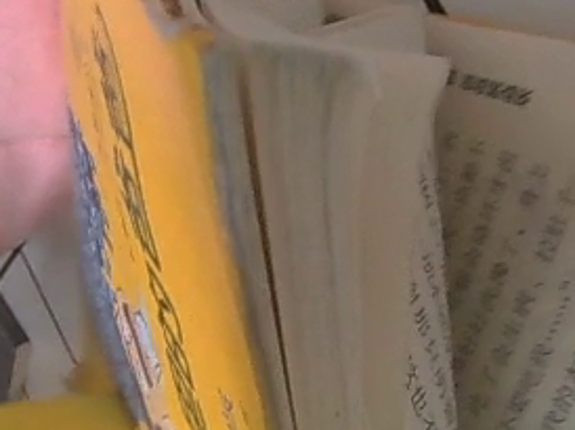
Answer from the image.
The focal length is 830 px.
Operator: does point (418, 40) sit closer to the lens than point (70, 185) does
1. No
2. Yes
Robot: 2. Yes
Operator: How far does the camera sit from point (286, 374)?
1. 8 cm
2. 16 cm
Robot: 1. 8 cm
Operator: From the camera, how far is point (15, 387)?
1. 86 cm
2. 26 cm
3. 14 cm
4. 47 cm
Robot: 4. 47 cm
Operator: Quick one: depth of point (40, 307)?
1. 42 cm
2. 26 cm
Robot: 1. 42 cm
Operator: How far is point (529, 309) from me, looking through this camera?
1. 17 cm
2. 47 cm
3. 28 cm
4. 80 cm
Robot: 1. 17 cm
